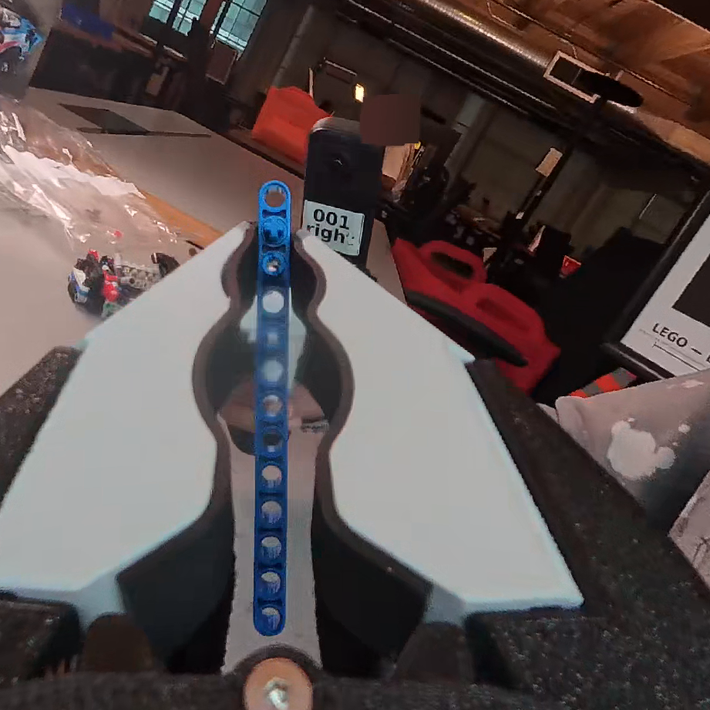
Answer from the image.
whats closer to the camera the point at <103, 471> or the part-built model seen at <113, 277>
Tell me briefly. -> The point at <103, 471> sits closer.
Between the part-built model seen at <113, 277> and the point at <405, 169>, what's the distance (centimetres)? Tell me briefly. -> approx 386.9 centimeters
camera to the point at <377, 627> distance pls
Report lengths in centimetres. Tell me briefly. -> It's roughly 7.6 centimeters from the lens.
What's the camera's distance to the point at <224, 185> (centimetres)? Tell me briefly. -> About 114.1 centimeters from the camera.
i need the depth for the point at <92, 411>
Report lengths in centimetres. Tell me briefly. -> 8.2 centimeters, roughly.
camera to the point at <674, 463> distance pls
Report lengths in centimetres. Tell me briefly. -> Estimated at 45.5 centimeters.
Can you estimate how far the point at <674, 463> is from the point at <92, 411> (centimetres)? Tell me briefly. -> Approximately 45.0 centimeters.
